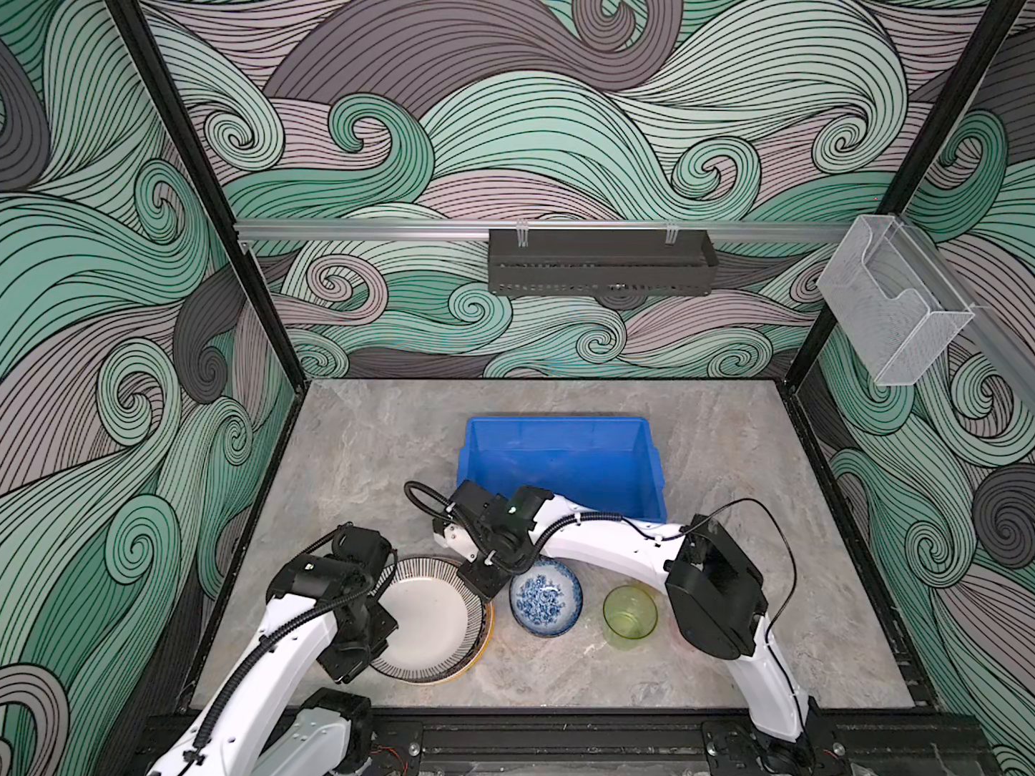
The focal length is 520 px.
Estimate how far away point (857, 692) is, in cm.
80.2
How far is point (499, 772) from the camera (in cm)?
73.5
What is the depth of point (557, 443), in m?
1.087
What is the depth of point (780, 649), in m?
0.847
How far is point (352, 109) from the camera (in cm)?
83.3
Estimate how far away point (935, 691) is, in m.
0.845
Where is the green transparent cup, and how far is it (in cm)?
(630, 613), 87.2 cm
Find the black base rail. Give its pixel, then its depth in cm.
(880, 744), 76.1 cm
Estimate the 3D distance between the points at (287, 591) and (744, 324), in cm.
104.9
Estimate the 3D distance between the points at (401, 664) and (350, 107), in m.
0.872
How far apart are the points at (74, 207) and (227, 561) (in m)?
0.627
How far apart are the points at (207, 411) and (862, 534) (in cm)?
126.3
